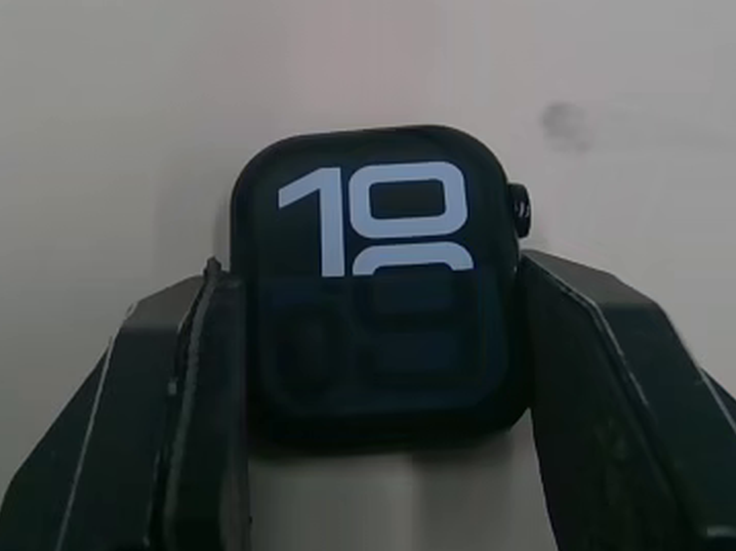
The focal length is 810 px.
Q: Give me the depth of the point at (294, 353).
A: Approximately 3.8 inches.
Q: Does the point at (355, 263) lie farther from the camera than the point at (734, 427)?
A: Yes.
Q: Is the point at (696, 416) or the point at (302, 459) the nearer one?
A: The point at (696, 416).
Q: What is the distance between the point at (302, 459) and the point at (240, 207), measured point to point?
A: Approximately 1.3 inches.
